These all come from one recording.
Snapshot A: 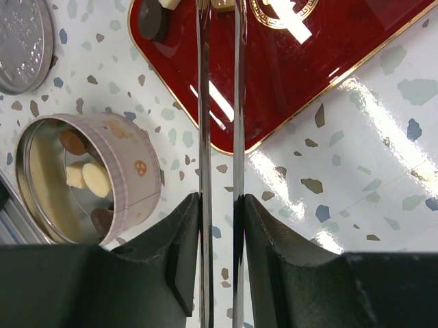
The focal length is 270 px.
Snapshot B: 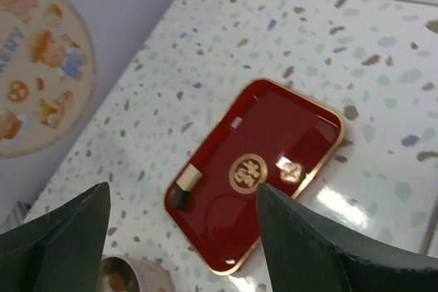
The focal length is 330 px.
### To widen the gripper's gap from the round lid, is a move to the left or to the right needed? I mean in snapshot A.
right

